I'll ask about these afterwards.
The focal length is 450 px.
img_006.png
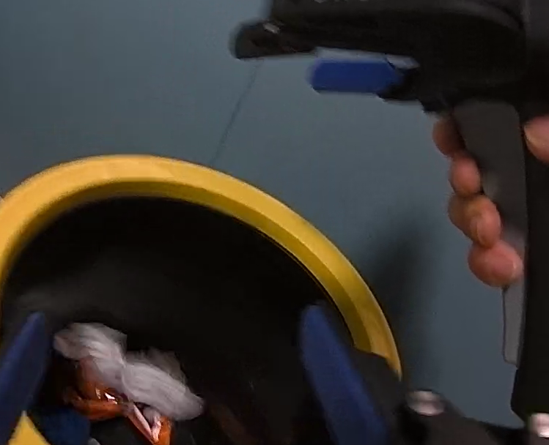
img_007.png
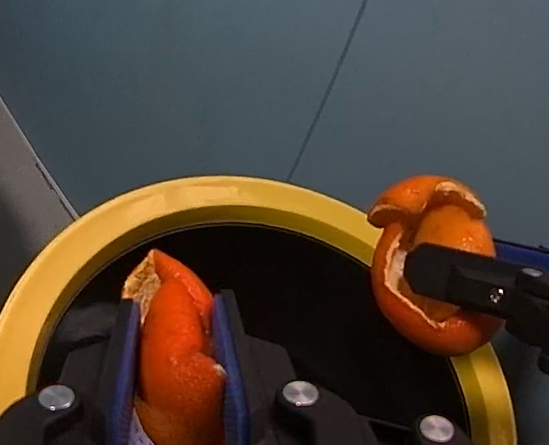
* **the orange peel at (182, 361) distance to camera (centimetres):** 9.6
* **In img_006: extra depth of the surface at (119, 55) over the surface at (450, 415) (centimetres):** 46.9
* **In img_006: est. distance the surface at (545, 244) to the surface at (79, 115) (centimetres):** 66.0
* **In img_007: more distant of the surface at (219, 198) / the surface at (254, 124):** surface at (254, 124)
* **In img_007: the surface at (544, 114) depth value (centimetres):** 27.2
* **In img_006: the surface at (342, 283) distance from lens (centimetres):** 32.8
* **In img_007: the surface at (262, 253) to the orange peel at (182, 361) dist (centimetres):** 19.2
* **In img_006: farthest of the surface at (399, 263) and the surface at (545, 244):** surface at (399, 263)
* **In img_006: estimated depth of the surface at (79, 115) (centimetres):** 63.1
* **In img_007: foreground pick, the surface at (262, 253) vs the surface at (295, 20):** surface at (262, 253)
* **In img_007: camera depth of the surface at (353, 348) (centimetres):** 30.5
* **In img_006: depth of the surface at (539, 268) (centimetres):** 12.2
